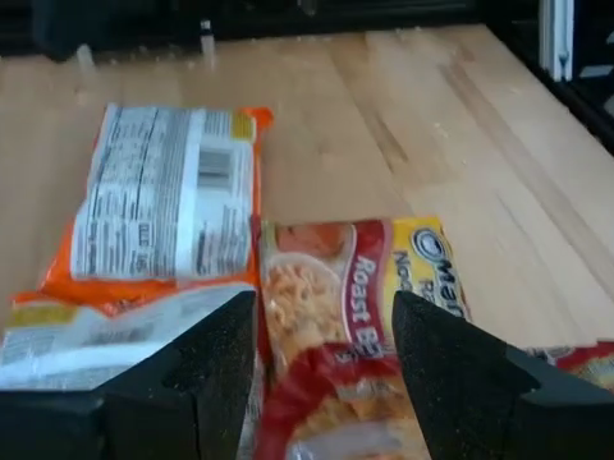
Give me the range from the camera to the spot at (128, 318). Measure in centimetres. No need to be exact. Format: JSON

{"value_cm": 19}

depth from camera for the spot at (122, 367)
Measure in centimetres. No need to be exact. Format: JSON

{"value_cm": 16}

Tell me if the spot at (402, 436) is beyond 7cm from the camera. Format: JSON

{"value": true}

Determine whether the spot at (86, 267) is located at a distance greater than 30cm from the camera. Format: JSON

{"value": false}

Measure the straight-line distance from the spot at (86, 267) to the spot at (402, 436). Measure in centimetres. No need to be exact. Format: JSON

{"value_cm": 17}

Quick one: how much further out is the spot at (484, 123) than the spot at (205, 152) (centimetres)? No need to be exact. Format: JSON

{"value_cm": 11}

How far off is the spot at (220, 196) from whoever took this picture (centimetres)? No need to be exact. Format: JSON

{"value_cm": 23}

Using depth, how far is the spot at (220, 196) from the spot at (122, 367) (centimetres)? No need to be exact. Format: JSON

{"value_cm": 11}

